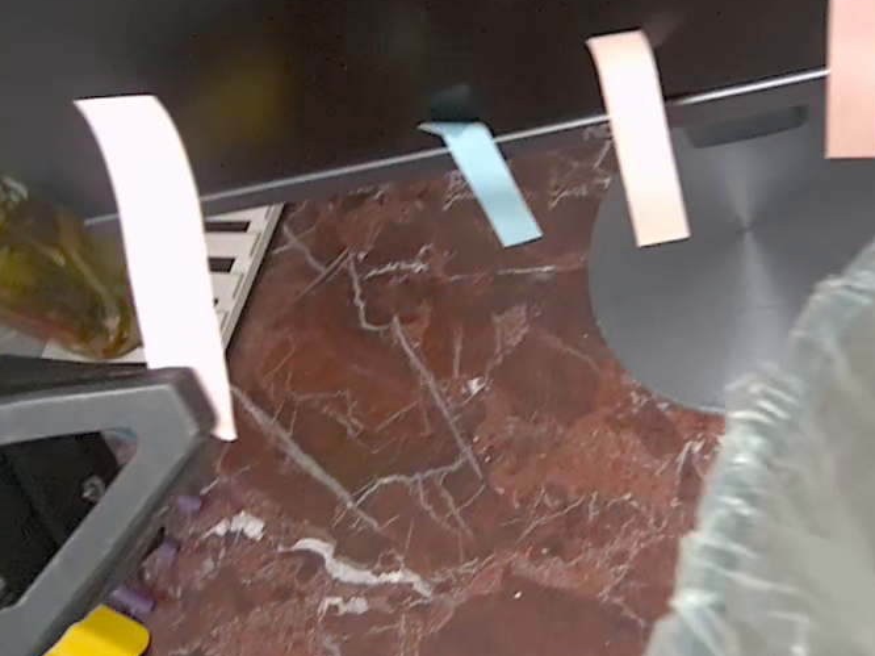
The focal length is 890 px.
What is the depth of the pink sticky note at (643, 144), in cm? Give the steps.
Real size ≈ 7.2 cm
Edges: (616, 33), (668, 241)
Apparent size = √((668 − 616)² + (241 − 33)²) = 214 px
Depth = focal length × real size / apparent size = 890 × 7.2 / 214 = 29.9 cm
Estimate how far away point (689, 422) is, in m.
0.474
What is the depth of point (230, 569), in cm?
58.0
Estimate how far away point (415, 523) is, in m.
0.526
